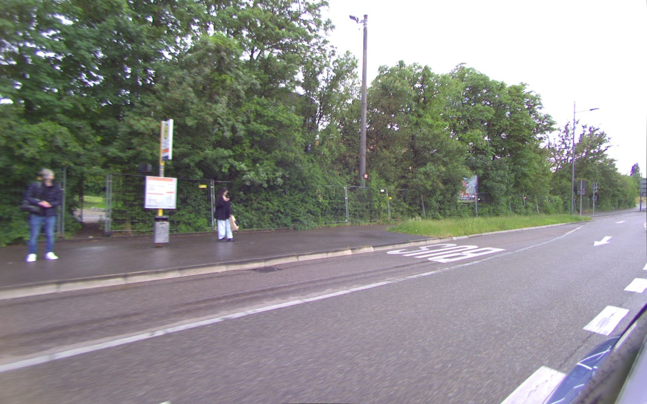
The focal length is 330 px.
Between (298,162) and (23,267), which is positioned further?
(298,162)

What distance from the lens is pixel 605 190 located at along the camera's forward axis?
158ft

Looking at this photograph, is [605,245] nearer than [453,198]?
Yes

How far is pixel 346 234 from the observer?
41.7ft

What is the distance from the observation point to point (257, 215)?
1410 cm

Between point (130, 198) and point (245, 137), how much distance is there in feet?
14.7

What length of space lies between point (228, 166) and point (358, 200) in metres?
8.38

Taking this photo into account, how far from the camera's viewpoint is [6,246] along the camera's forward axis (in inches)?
342

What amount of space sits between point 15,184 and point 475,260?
42.7ft

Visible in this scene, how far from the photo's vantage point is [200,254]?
8.15 metres

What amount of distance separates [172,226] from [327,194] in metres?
7.39

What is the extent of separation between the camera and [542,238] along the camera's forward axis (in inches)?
571

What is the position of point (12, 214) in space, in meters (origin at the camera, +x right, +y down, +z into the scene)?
(-8.48, 0.44, 9.24)

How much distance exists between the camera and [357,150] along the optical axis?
815 inches

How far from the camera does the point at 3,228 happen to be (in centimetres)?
920

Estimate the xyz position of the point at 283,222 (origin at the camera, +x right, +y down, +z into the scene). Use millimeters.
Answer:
(-1566, 1024, 14658)

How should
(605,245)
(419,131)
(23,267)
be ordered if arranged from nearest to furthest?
1. (23,267)
2. (605,245)
3. (419,131)

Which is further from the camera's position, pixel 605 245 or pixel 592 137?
pixel 592 137

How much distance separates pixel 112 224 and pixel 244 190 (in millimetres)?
4971

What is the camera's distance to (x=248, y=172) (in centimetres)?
1313

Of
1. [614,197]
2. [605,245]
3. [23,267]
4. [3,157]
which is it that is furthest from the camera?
[614,197]

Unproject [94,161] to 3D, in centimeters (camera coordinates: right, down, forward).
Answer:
(-694, -109, 1033)

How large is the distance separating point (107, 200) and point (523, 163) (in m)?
33.7
